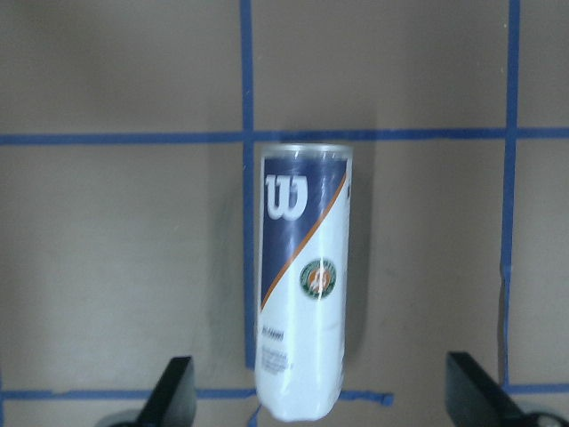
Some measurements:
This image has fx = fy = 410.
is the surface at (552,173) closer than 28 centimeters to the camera no
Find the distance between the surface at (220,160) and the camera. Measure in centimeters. Around 37.4 centimeters.
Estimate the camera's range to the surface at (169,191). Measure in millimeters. That's 377 millimeters.
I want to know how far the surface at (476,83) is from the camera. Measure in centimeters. Close to 36.6 centimeters.
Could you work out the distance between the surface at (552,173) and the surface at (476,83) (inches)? About 4.3 inches apart.
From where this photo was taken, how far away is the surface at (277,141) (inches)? About 14.6 inches.
